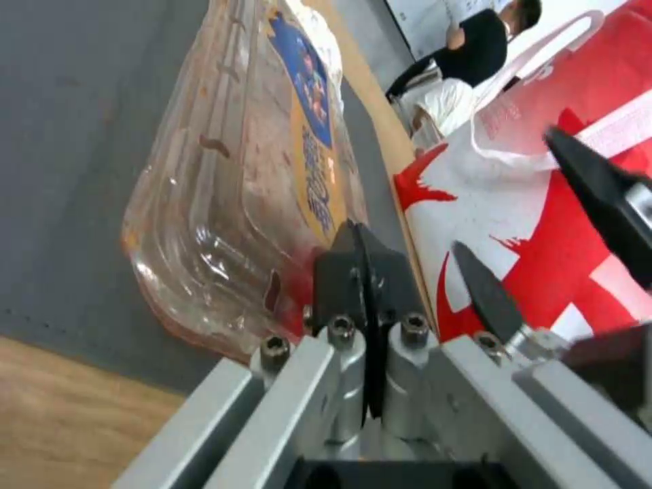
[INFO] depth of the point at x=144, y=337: 106 millimeters
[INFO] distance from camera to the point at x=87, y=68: 126 millimeters
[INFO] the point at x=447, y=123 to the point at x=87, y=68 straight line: 2073 millimeters
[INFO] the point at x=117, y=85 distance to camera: 134 millimeters
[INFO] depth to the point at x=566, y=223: 279 millimeters
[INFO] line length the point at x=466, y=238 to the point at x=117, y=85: 326 millimeters
